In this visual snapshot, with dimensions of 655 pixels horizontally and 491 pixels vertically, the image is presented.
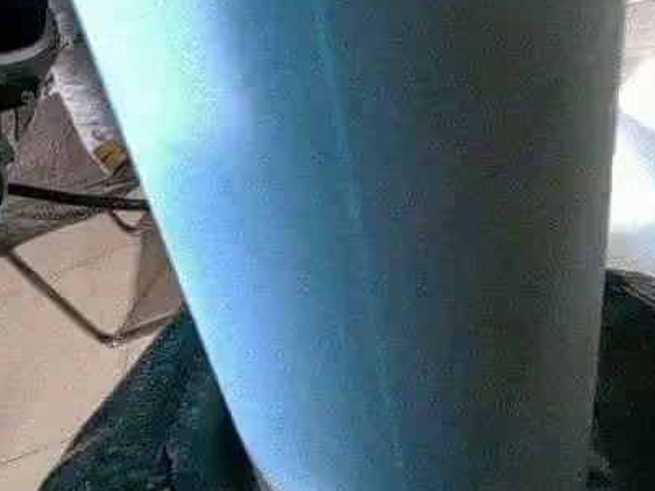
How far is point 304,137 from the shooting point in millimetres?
47

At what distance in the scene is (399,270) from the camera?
52 mm

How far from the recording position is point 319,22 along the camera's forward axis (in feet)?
0.14

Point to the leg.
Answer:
(389, 179)

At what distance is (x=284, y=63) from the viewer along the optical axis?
0.145 feet
